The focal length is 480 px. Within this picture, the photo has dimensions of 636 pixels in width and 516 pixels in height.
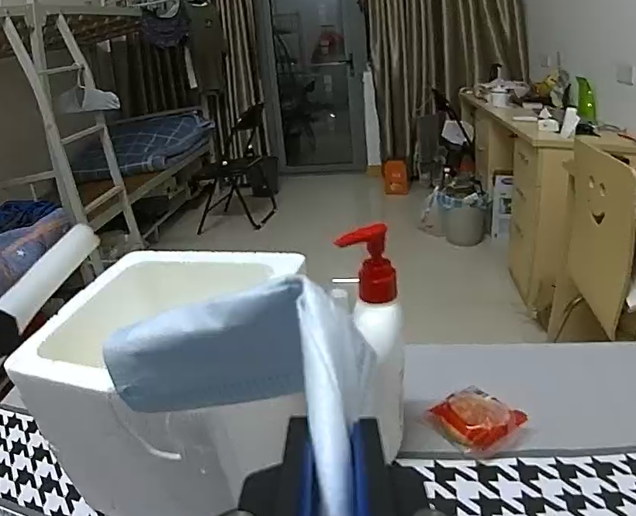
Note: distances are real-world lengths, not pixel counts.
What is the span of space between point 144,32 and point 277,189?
62.15 inches

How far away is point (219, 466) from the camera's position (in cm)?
24.3

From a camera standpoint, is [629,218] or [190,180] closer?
[629,218]

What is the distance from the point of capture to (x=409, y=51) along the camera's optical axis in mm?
3358

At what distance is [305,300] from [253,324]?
2.4 centimetres

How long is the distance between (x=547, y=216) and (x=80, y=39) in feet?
10.22

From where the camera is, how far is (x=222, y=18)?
11.163ft

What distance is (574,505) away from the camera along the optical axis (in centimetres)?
29.7

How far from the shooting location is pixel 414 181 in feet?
11.84

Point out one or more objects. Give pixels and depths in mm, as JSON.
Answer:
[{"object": "grey table", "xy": [603, 386], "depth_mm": 417}, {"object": "blue face mask", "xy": [246, 355], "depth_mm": 157}, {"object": "houndstooth cloth", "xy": [603, 502], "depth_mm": 293}]

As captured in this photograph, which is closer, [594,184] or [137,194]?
[594,184]

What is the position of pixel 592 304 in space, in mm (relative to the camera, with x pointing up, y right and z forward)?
(-106, 722, 1103)

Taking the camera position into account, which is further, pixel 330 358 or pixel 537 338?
pixel 537 338

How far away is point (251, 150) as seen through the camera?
3.38m

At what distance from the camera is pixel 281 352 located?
15.5cm

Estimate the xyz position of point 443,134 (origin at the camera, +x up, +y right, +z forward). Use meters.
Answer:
(0.830, 0.818, 3.007)

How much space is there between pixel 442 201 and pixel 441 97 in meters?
0.91

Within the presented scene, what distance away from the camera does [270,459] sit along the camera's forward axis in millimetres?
307
